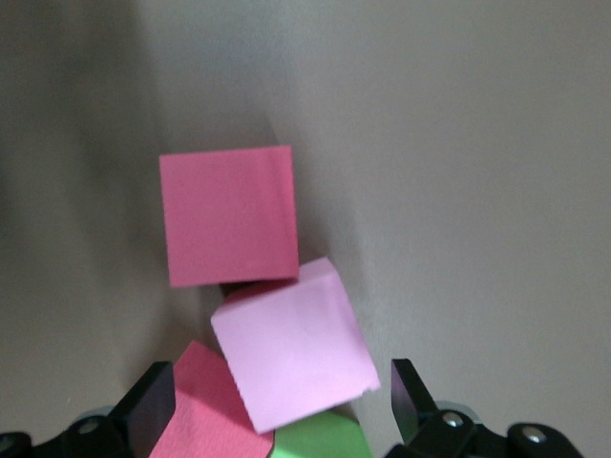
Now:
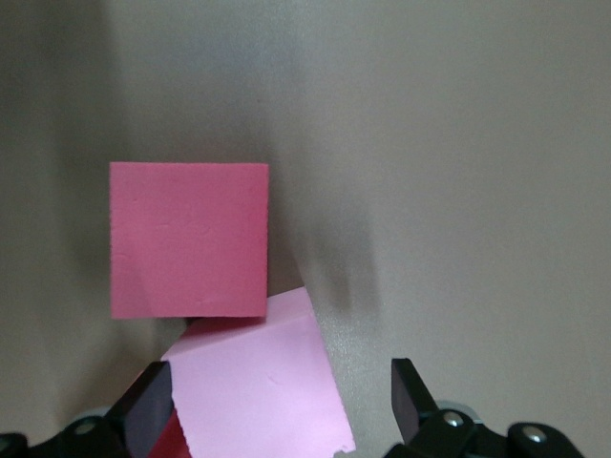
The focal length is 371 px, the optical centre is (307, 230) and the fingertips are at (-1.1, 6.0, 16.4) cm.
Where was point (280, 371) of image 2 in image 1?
[312, 322]
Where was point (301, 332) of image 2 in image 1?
[329, 288]
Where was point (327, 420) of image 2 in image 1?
[355, 363]
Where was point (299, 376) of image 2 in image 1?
[329, 326]
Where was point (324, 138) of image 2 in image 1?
[334, 124]
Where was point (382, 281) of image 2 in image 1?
[397, 248]
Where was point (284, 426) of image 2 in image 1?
[318, 368]
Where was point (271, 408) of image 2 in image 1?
[306, 355]
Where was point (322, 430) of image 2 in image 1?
[351, 372]
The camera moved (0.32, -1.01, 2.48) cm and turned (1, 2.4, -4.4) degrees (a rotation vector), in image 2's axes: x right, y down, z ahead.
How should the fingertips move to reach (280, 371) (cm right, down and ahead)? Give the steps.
In image 1: (312, 322)
Lens distortion: small
Corrected for the turn = (312, 322) rotated by (-1, -2.4, 4.4) degrees = (289, 328)
Parallax in y = 328 - 371 = -43 px
Pixels from centre = 328 - 230 = 98 px
Depth = (focal length * move down - pixels from centre * move ahead) / parallax = (371 * (-1.01) - 98 * 2.48) / (-43) = (-374.71 - 243.04) / (-43) = -617.75 / (-43) = 14.4 cm
Right of the camera = (x - centre x) * depth / focal length = (280 - 307) * 14.4 / 371 = -1.0 cm
Down from the camera = (y - centre y) * depth / focal length = (371 - 230) * 14.4 / 371 = 5.5 cm
From the fingertips = (right, down, depth) - fingertips = (-1.0, 5.5, 14.4) - (-1.1, 6.0, 16.4) = (0.1, -0.5, -2.0) cm
Between the fingers? yes
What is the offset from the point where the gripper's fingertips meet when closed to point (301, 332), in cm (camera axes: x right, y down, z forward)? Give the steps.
In image 1: (329, 288)
Lens distortion: small
Corrected for the turn = (329, 288) rotated by (-1, -2.4, 4.4) degrees = (309, 295)
Parallax in y = 295 - 332 = -37 px
Pixels from centre = 295 - 230 = 65 px
Depth = (focal length * move down - pixels from centre * move ahead) / parallax = (371 * (-1.01) - 65 * 2.48) / (-37) = (-374.71 - 161.2) / (-37) = -535.91 / (-37) = 14.5 cm
Right of the camera = (x - centre x) * depth / focal length = (301 - 307) * 14.5 / 371 = -0.2 cm
Down from the camera = (y - centre y) * depth / focal length = (332 - 230) * 14.5 / 371 = 4.0 cm
From the fingertips = (right, down, depth) - fingertips = (-0.2, 4.0, 14.5) - (-1.1, 6.0, 16.4) = (0.9, -2.0, -1.9) cm
Between the fingers? no
